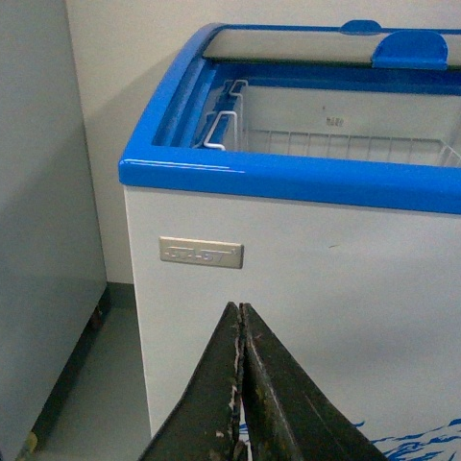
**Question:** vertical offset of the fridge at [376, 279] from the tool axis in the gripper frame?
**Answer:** Down by 11.2 cm.

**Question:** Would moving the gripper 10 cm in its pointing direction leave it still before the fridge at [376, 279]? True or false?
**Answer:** True.

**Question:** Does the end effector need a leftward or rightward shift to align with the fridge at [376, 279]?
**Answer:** Right.

